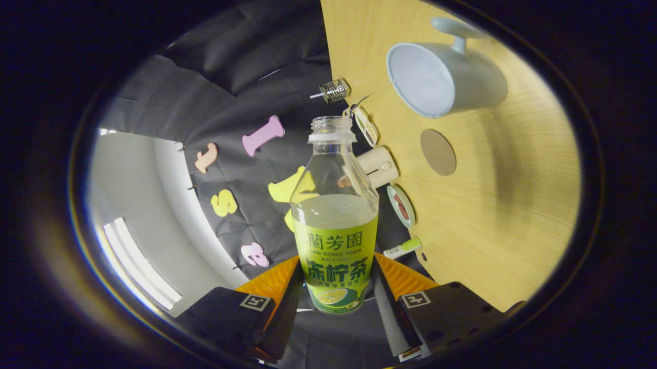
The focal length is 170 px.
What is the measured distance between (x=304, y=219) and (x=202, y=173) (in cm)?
130.1

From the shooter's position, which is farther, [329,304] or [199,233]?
[199,233]

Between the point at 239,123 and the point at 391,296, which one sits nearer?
the point at 391,296

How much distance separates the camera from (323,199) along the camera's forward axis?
0.090 metres

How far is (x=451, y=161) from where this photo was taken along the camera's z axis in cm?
23.8

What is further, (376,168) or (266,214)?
(266,214)

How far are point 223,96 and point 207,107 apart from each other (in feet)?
0.548

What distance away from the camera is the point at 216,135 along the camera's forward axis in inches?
34.45

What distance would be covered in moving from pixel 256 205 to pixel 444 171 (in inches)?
38.48

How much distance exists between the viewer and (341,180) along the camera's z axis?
9.2 centimetres

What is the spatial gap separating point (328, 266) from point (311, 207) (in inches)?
1.81

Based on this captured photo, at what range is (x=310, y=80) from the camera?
73.2 cm

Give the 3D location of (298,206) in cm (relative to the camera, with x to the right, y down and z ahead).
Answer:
(-2.0, 1.2, 9.3)

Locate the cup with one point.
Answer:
(436, 77)

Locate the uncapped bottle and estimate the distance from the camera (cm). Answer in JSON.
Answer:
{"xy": [334, 225], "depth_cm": 8.7}

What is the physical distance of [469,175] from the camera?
19.9cm

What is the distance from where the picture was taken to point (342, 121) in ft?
0.307

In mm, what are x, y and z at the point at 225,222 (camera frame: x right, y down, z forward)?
(-799, 295, 1001)

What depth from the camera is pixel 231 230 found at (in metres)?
1.006
